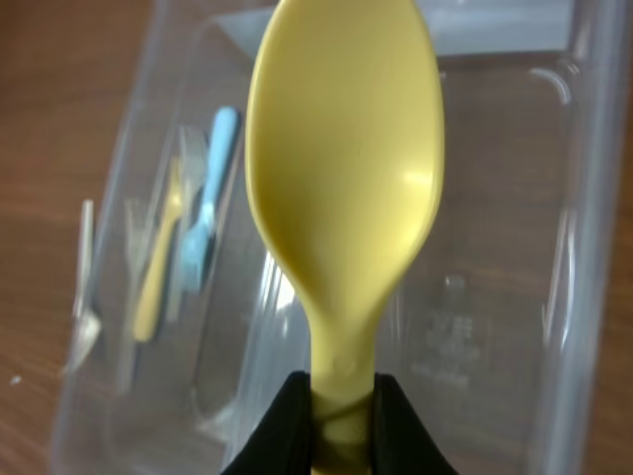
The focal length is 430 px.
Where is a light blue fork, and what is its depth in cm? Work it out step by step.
Location: (197, 239)
Opposite edges: (186, 289), (229, 107)
Size in pixels = √((229 − 186)² + (289 − 107)²) = 187 px
Actual size ≈ 15.7 cm
Distance from the camera = focal length × actual size / size in pixels = 430 × 15.7 / 187 = 36.1 cm
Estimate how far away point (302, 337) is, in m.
0.303
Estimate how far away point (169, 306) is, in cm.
35.7
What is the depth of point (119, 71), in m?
0.447
